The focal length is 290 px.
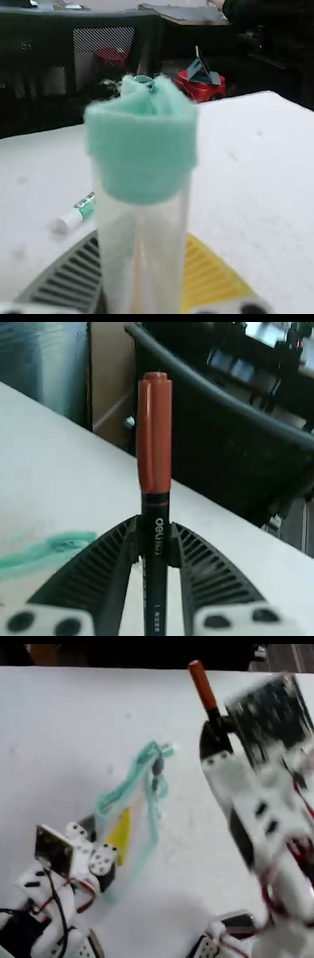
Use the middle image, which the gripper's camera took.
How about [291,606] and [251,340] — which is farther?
[251,340]

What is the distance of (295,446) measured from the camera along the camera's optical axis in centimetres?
54.9

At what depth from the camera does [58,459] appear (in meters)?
0.552

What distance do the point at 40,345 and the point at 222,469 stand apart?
78.3 centimetres

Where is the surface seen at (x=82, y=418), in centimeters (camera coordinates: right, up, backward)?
(-35.0, 28.9, -140.6)

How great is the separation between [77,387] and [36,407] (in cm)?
74.9

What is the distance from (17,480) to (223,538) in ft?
1.205

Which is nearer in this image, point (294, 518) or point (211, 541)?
point (211, 541)

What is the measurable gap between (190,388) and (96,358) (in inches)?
28.30

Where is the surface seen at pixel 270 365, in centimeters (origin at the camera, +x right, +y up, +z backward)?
(48.1, 48.1, -124.5)

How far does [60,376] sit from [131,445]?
22.07 inches

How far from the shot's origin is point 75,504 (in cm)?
49.6

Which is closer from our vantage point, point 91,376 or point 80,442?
point 80,442

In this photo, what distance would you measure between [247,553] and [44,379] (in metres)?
0.981

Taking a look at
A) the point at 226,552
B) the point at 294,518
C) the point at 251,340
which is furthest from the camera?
the point at 294,518

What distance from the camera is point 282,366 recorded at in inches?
44.06

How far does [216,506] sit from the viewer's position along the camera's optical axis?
583mm

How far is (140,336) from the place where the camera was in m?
0.547

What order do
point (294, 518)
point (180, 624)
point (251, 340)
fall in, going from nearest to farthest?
1. point (180, 624)
2. point (251, 340)
3. point (294, 518)

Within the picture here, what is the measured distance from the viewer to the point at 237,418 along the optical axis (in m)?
0.569

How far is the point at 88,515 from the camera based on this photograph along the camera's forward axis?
1.601 ft

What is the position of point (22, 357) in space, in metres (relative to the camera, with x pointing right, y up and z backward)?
(-0.444, 0.400, -0.991)

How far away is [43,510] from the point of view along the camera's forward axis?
474 mm
